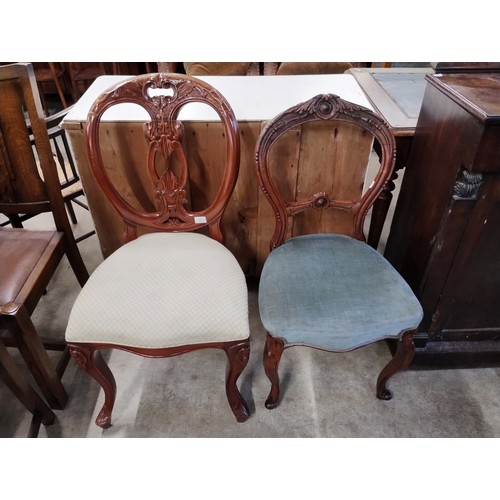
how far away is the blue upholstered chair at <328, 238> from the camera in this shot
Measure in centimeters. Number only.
165.6
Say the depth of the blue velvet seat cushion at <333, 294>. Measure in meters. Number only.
1.457
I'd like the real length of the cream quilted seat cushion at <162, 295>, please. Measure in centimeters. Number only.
45.9
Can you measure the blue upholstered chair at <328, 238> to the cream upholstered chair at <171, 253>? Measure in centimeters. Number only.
47.9
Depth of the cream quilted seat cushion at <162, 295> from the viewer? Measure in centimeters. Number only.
142.9
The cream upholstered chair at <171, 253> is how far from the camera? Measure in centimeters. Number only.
154.9
